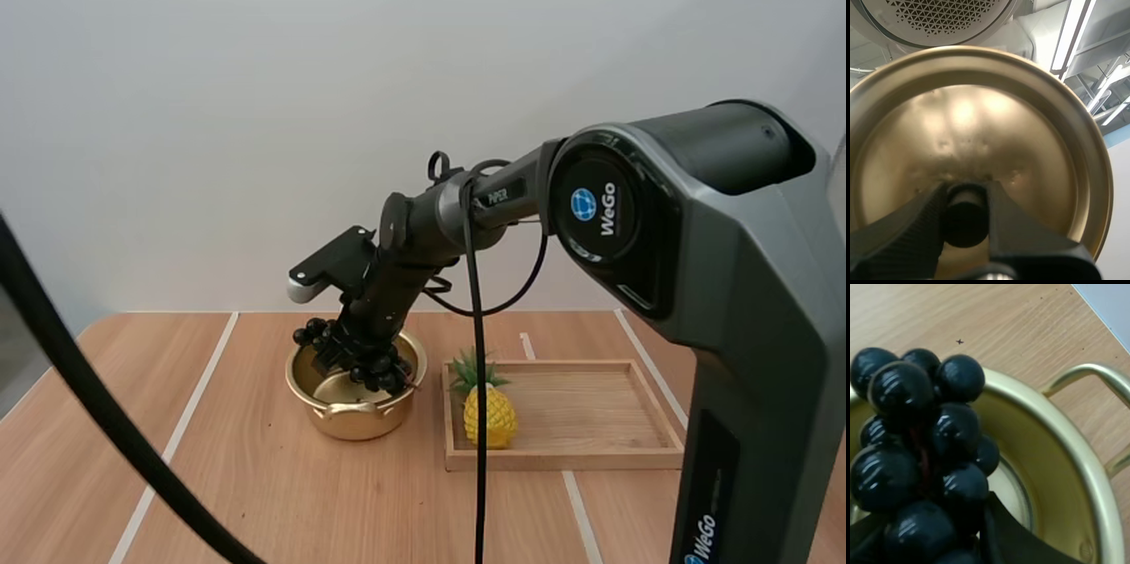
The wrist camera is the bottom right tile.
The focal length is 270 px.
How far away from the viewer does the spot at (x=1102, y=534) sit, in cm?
11.8 cm
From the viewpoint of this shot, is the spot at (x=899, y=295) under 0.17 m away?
no
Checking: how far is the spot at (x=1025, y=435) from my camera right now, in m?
0.146 m
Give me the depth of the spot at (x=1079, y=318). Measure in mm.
237 mm
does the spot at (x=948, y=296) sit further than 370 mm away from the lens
no
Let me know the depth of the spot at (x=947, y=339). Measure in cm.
21.6 cm
